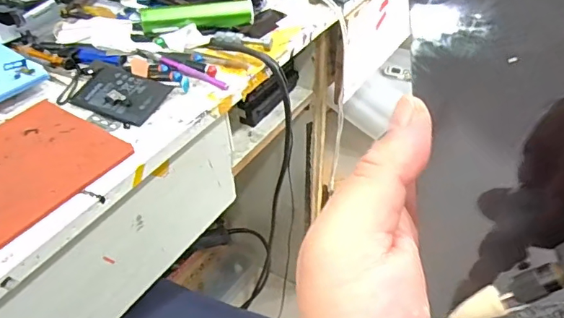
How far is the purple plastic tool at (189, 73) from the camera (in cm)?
57.9
